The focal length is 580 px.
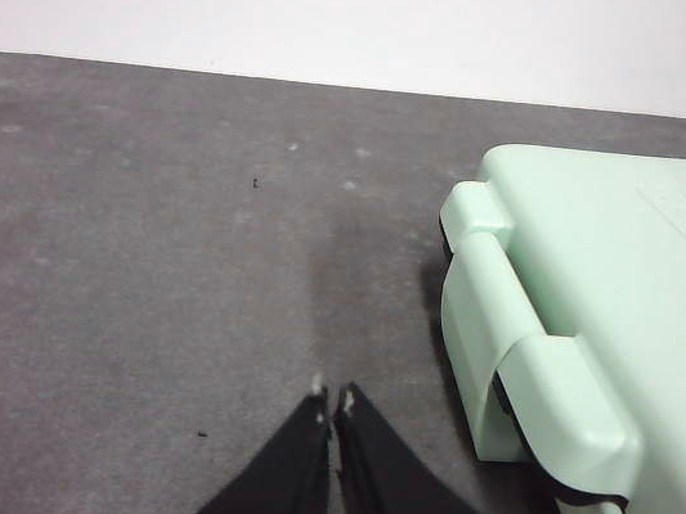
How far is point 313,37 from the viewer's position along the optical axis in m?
0.652

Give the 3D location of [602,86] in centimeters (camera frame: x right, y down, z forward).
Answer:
(30.8, -20.3, 70.4)

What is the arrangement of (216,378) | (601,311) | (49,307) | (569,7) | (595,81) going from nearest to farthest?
(601,311), (216,378), (49,307), (569,7), (595,81)

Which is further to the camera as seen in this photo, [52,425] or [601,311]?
[52,425]

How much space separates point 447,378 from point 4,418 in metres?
0.201

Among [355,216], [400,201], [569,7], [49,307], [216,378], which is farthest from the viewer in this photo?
[569,7]

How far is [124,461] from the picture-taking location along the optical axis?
232mm

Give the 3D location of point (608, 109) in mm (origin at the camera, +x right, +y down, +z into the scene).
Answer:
(322, -179, 721)

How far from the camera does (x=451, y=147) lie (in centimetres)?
56.6

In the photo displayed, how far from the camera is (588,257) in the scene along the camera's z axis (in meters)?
0.243

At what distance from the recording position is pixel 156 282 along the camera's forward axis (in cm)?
33.1

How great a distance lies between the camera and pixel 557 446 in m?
0.183

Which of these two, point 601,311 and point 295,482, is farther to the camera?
point 601,311

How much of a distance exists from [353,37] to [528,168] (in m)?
0.404

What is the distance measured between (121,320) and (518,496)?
20.6cm

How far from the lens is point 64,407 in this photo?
0.251 meters

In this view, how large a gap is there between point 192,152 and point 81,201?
11.3 centimetres

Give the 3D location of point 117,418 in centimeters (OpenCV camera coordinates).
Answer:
(-9.7, 6.9, 25.0)

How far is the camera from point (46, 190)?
400mm

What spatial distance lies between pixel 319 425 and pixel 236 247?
0.925 feet

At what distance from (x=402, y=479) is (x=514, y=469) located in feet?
0.630

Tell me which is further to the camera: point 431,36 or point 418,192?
point 431,36

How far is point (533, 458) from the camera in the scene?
193 millimetres
